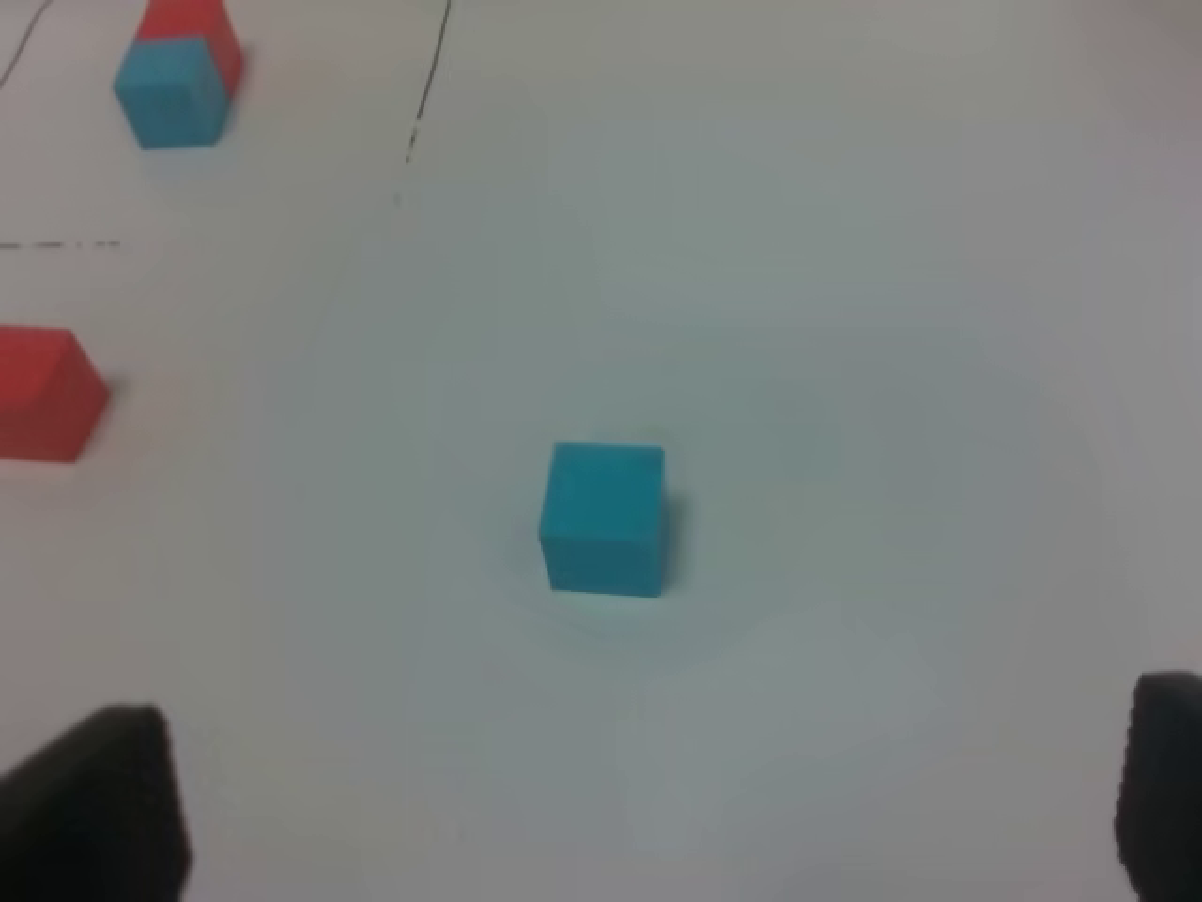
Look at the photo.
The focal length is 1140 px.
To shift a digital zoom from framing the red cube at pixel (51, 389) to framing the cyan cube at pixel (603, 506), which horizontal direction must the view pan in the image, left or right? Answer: right
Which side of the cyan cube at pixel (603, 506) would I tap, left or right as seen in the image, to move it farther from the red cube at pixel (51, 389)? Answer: left
